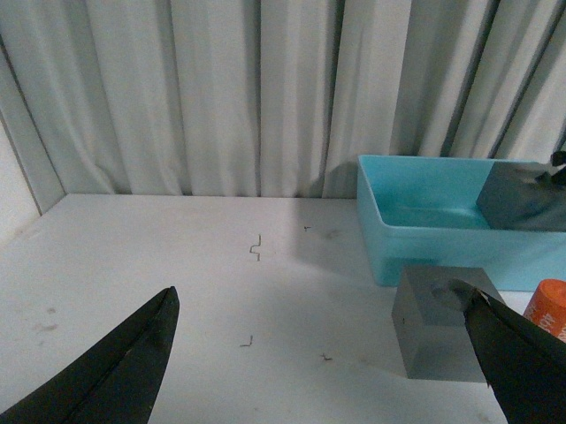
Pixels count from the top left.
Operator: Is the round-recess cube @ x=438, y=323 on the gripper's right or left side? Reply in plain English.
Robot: To reach the round-recess cube @ x=438, y=323, the hand has to go right.
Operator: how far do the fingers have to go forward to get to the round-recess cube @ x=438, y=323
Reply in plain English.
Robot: Only counting the approach direction, the round-recess cube @ x=438, y=323 is forward of the fingertip plane by 15.2 cm.
